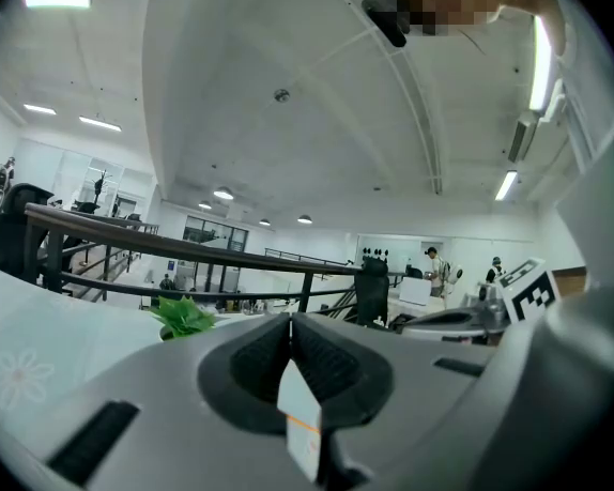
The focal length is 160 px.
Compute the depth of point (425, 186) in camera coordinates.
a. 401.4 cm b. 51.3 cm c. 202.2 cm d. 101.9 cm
a. 401.4 cm
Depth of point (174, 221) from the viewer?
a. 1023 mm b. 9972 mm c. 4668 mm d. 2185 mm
c. 4668 mm
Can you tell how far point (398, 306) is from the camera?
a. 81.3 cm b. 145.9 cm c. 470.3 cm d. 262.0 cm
b. 145.9 cm
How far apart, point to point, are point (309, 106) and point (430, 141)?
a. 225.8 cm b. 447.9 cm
a. 225.8 cm
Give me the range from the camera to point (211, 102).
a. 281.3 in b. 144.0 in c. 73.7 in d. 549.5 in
c. 73.7 in
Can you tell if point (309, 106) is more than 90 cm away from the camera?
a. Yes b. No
a. Yes
